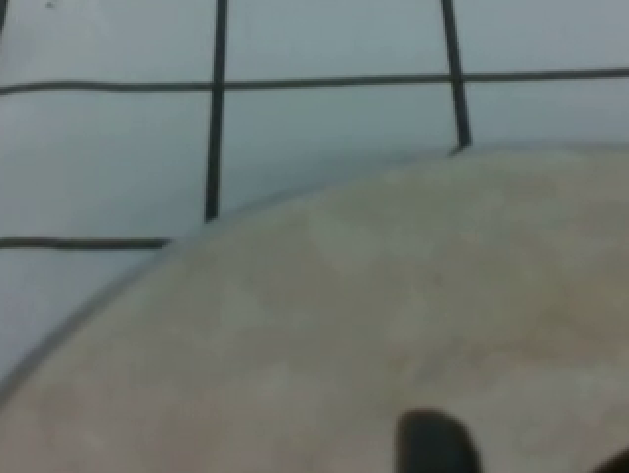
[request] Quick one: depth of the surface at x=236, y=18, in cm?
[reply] 26.8 cm
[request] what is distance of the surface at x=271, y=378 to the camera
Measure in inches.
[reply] 8.0 in
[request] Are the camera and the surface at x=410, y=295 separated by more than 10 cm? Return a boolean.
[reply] True
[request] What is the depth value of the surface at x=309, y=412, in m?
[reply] 0.200 m
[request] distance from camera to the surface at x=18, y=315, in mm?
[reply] 216 mm
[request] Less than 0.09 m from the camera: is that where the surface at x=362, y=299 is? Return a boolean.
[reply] False
